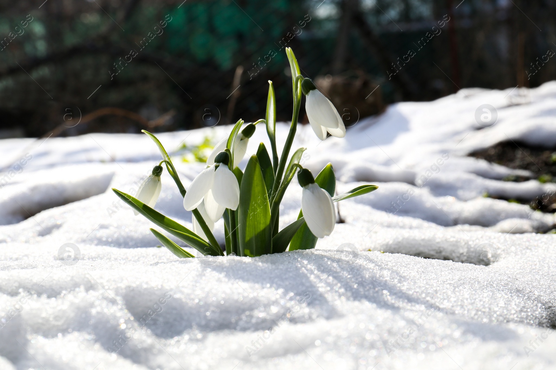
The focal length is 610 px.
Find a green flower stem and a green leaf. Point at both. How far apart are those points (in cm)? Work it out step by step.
Green flower stem: at (287, 148), depth ≈ 22.1 cm
Green leaf: at (169, 225), depth ≈ 22.6 cm
Gap across the image ≈ 5.2 cm
Depth gap = 22.6 - 22.1 = 0.5 cm
Straight-line distance = sqrt(gap across the image^2 + depth gap^2) = sqrt(5.2^2 + 0.5^2) = 5.2 cm
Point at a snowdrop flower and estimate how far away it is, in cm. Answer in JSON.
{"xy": [316, 205], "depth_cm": 19.9}
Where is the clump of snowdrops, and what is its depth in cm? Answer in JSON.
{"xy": [253, 185], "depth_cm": 21.8}
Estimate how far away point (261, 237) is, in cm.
22.6
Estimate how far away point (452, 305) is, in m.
0.20
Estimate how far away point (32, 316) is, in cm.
18.5
